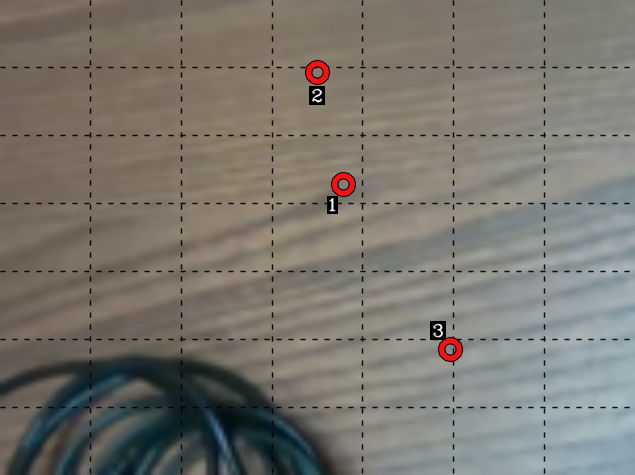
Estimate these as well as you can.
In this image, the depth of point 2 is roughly 38.3 cm.
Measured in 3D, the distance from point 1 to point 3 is 7.6 cm.
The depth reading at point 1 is 36.7 cm.
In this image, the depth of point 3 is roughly 33.7 cm.
